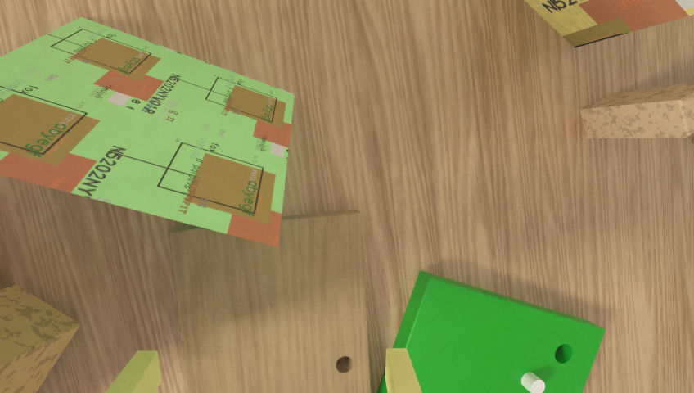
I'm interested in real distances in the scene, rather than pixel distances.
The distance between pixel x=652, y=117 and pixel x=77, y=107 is 23 cm.
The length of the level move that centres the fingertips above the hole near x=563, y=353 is 17 cm.
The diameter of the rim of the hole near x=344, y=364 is 1 cm.
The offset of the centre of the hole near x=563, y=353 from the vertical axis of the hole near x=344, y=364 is 13 cm.
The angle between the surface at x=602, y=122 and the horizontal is 90°.
